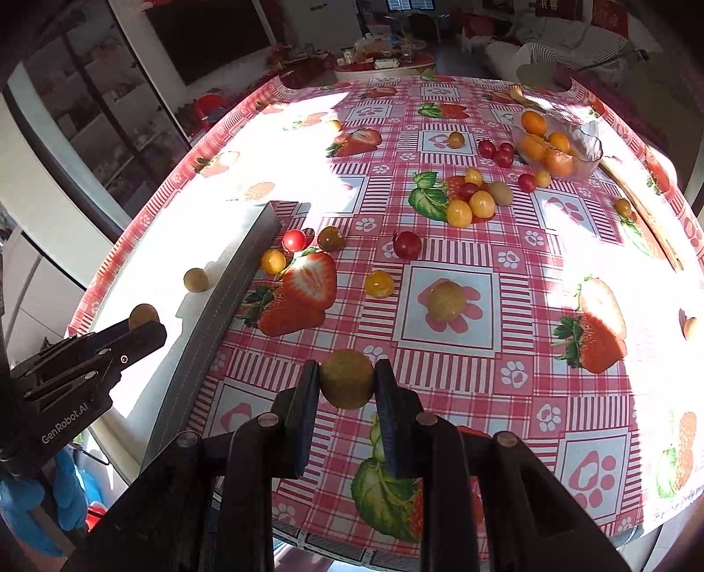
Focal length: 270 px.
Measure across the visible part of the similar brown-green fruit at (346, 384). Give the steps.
Real span ≈ 2.7 cm
Opposite edges: (346, 349), (346, 410)
Span in pixels = 410 − 349 = 61 px
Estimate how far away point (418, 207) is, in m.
0.240
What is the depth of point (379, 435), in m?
0.152
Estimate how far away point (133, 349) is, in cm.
12.6
